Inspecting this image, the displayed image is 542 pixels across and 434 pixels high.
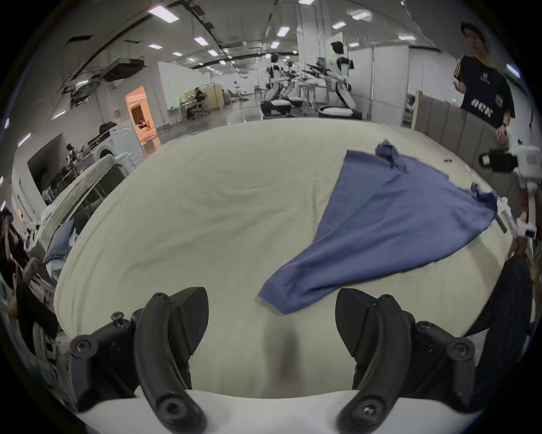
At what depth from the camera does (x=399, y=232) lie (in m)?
0.196

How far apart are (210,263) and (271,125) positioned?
2.367ft

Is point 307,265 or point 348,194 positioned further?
point 348,194

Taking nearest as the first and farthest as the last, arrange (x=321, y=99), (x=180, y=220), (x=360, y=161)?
(x=180, y=220) < (x=360, y=161) < (x=321, y=99)

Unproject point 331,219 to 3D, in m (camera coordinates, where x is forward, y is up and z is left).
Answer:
(0.232, -0.003, -0.092)

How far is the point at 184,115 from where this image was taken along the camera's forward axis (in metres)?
5.090

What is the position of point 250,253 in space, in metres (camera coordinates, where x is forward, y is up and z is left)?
(0.206, -0.047, 0.027)

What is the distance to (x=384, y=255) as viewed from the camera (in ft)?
0.576

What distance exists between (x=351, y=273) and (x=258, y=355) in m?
0.134

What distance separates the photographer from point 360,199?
0.259 meters

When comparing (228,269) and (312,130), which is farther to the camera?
(312,130)

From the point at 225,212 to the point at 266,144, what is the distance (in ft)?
1.093

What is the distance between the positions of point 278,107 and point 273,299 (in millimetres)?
3882

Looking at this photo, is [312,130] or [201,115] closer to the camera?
[312,130]

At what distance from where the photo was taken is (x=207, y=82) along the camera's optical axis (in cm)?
489.8

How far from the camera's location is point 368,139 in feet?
1.713

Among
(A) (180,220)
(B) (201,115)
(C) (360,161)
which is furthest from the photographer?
(B) (201,115)

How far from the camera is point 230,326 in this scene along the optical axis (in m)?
0.139

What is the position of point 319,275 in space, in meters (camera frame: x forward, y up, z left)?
(0.171, -0.066, -0.056)

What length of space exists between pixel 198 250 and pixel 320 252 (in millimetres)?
168

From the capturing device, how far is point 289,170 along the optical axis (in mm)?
353

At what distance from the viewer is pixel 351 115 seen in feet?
6.478

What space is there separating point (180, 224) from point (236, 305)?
0.183 m
